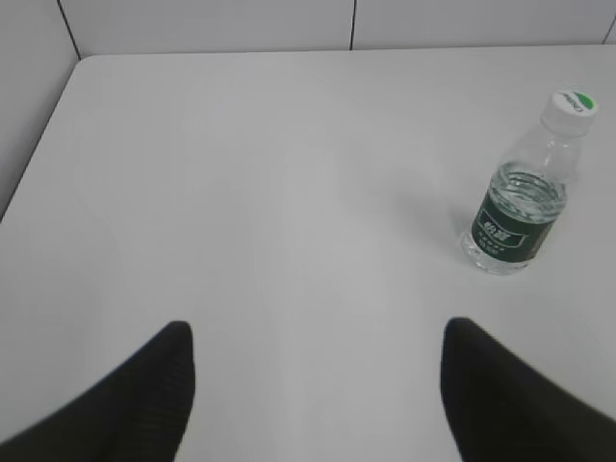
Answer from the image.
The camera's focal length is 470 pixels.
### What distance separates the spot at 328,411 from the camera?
35.9 centimeters

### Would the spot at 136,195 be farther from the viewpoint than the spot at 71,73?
No

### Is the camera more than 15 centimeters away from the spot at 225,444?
Yes

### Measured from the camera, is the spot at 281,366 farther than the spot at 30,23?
No

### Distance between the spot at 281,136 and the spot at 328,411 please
32.9 centimeters

